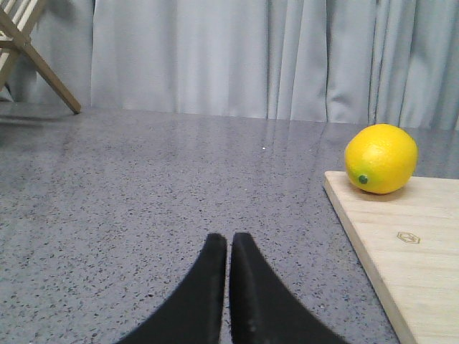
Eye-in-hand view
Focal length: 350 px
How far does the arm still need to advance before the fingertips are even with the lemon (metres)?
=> 0.216
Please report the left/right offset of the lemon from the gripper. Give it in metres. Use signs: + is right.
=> 0.147
